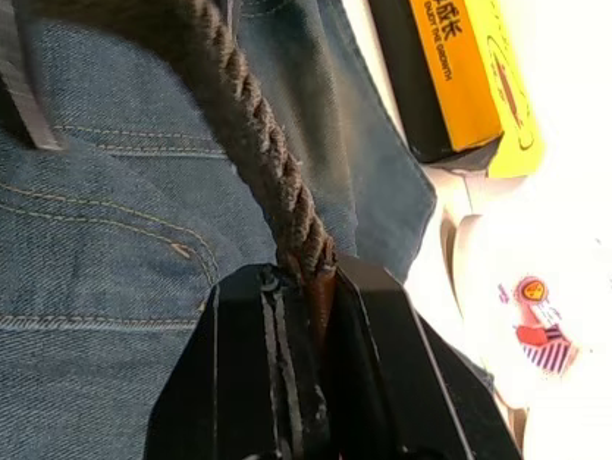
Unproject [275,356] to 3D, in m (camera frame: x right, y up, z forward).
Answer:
(-0.004, -0.015, 0.068)

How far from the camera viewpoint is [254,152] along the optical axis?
84 mm

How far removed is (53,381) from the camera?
17.7cm

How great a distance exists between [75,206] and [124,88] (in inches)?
2.88

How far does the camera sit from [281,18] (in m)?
0.369

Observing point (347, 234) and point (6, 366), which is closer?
point (6, 366)

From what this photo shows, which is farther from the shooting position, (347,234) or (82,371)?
(347,234)

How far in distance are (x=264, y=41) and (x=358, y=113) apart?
0.391ft

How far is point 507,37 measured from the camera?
2.083ft

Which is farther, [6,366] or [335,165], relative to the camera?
[335,165]

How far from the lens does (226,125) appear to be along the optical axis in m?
0.084

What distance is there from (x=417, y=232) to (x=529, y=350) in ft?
0.651

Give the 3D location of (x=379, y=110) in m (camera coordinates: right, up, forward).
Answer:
(0.060, 0.097, 0.492)

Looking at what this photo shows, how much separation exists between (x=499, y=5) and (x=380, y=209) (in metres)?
0.358

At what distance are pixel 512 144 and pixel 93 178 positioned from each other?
0.406 meters

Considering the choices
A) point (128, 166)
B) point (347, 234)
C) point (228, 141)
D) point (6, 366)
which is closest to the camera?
point (228, 141)

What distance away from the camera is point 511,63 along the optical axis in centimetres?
61.5

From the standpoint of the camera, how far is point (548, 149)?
0.631 m

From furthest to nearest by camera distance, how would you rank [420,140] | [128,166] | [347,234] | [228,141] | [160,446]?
[420,140] → [347,234] → [128,166] → [228,141] → [160,446]

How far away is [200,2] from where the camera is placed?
7.9 cm

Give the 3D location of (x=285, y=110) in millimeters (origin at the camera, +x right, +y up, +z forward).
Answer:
(-13, 72, 361)

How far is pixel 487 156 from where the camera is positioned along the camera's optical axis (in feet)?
1.693

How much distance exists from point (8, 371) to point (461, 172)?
0.502 metres
